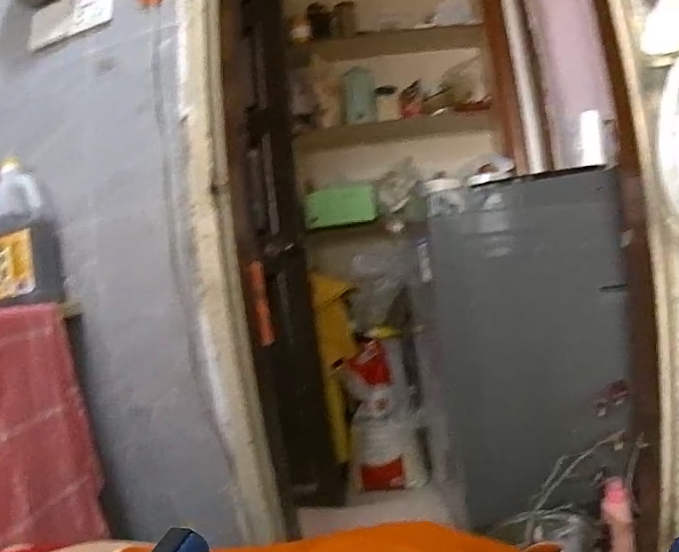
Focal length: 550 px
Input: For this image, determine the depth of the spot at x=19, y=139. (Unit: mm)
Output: 816
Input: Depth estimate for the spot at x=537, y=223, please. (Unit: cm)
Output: 112.1
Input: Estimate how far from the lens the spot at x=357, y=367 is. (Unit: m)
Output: 1.698
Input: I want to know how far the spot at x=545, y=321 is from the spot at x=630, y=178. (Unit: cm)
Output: 39.8
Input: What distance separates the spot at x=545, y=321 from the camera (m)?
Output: 1.118
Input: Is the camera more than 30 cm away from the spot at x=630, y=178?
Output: yes
